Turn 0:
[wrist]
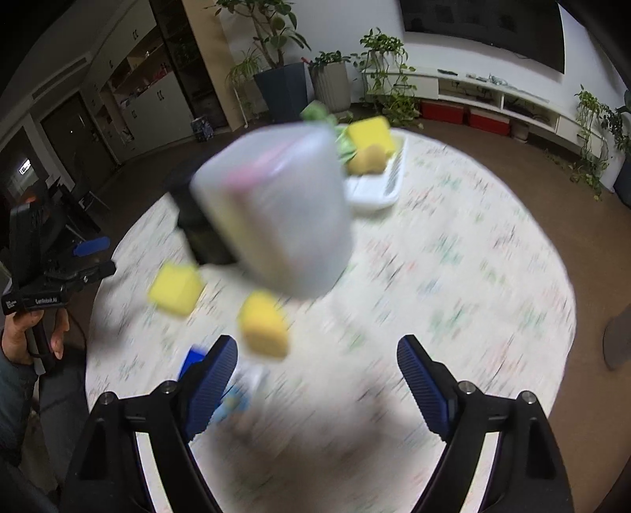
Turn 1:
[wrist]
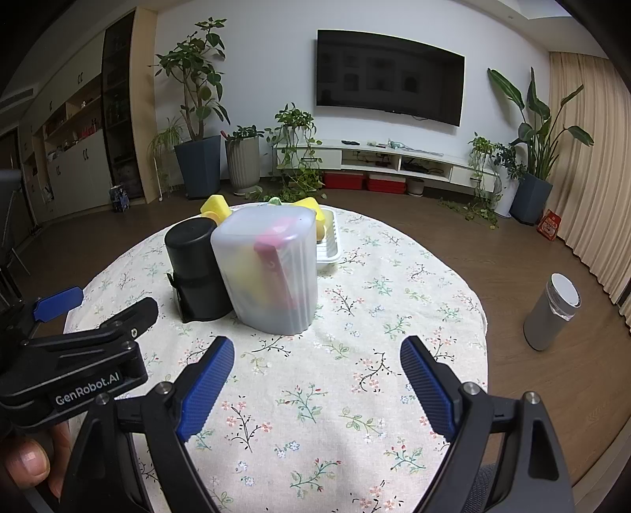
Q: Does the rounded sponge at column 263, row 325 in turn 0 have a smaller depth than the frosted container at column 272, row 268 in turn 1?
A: yep
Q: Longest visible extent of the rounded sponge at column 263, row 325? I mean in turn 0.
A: 5.7 centimeters
